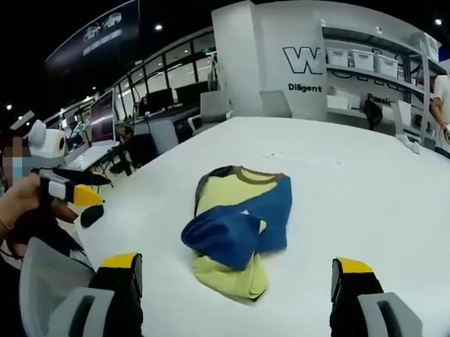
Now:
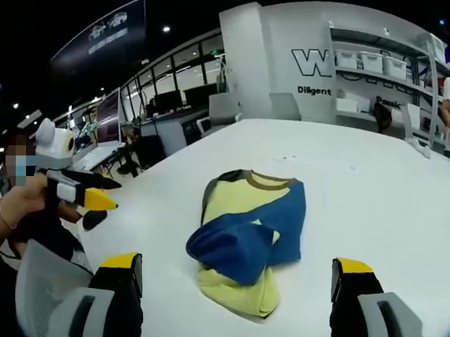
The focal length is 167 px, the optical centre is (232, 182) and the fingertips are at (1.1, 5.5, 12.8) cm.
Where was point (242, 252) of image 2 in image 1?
[233, 240]
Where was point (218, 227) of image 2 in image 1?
[210, 218]
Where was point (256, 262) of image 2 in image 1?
[245, 249]
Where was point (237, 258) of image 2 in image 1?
[228, 246]
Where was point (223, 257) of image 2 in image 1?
[215, 245]
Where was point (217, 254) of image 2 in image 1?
[209, 242]
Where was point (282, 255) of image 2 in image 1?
[269, 243]
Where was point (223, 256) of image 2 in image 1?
[215, 244]
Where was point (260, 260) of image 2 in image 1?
[248, 248]
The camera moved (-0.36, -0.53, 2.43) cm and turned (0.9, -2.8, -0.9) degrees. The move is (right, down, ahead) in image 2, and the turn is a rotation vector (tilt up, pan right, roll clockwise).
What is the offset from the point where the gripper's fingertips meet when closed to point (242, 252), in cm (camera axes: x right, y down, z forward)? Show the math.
Same point in image 1: (233, 240)
Lens distortion: too large to triangulate
Depth ≈ 19.9 cm
Right of the camera ≈ 1.3 cm
Down from the camera ≈ 8.9 cm
Offset = (right, down, depth) - fingertips = (1.3, 8.9, 19.9) - (1.1, 5.5, 12.8) = (0.2, 3.4, 7.1) cm
Between the fingers? no
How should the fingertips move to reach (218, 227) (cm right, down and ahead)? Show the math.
Same point in image 1: (210, 218)
Lens distortion: small
Without the rotation = (210, 218) rotated by (-0.9, 2.8, 0.9) degrees = (218, 220)
Parallax in y = 220 - 227 = -7 px, too small to triangulate
Depth ≈ 24.4 cm
Right of the camera ≈ -2.2 cm
Down from the camera ≈ 6.8 cm
Offset = (right, down, depth) - fingertips = (-2.2, 6.8, 24.4) - (1.1, 5.5, 12.8) = (-3.3, 1.3, 11.6) cm
Between the fingers? no
